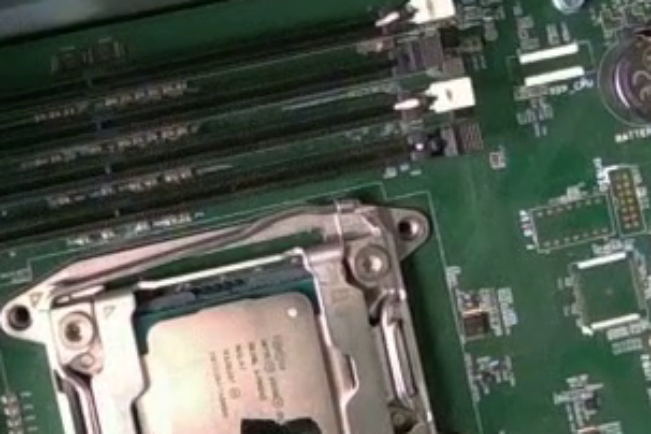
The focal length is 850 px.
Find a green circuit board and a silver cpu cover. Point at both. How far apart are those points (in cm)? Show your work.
Green circuit board: at (602, 218), depth ≈ 20.8 cm
Silver cpu cover: at (172, 346), depth ≈ 19.2 cm
Offset in the image plane ≈ 10.8 cm
Depth offset = 20.8 - 19.2 = 1.6 cm
Distance = √(offset in the image plane² + depth offset²) = √(10.8² + 1.6²) = 10.9 cm
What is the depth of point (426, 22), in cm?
19.4
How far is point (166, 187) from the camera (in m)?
0.200
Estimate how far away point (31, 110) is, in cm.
19.9
